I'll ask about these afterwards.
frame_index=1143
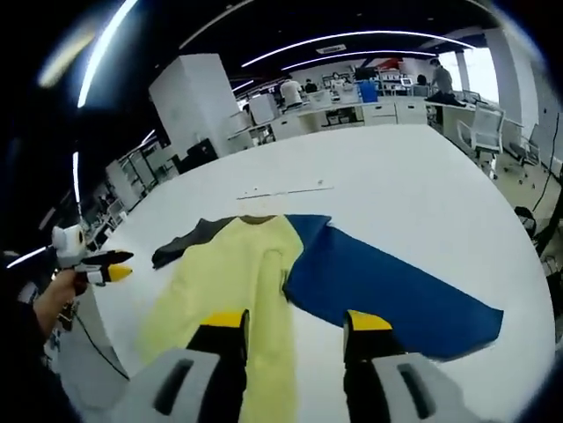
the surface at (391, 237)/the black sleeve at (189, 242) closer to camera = surface at (391, 237)
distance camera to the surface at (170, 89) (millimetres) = 1887
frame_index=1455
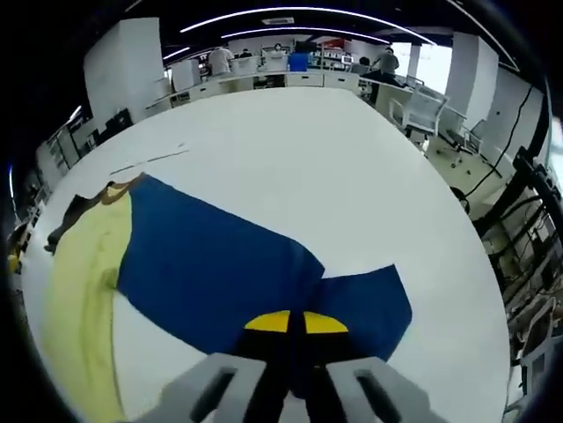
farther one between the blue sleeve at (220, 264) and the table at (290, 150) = table
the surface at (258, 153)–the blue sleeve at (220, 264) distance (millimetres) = 183
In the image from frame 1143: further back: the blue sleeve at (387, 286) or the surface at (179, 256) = surface at (179, 256)
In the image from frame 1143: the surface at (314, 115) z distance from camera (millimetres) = 2542
